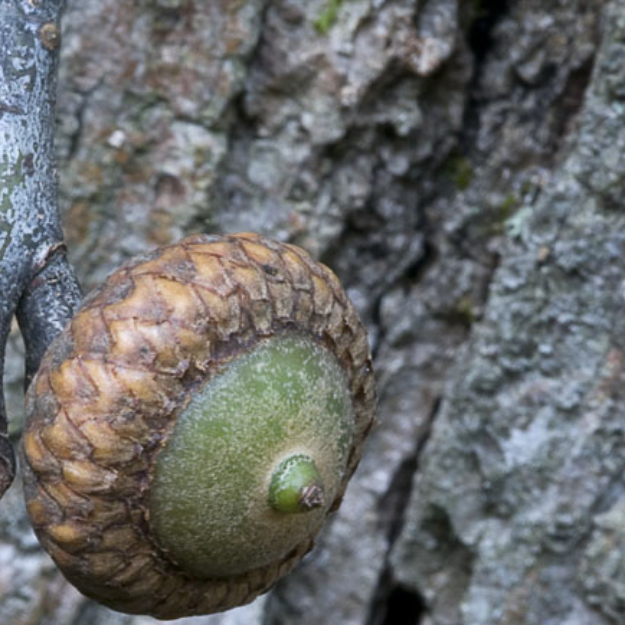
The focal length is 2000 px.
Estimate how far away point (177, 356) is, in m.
0.100
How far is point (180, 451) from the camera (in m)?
0.102
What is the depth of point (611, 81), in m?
0.136
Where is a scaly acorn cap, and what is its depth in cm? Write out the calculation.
Location: (196, 425)
Edge pixels: (90, 596), (303, 251)
Span in pixels = √((303 - 90)² + (596 - 251)²) = 405 px
True span ≈ 2.1 cm
Distance = focal length × true span / span in pixels = 2000 × 2.1 / 405 = 10.4 cm
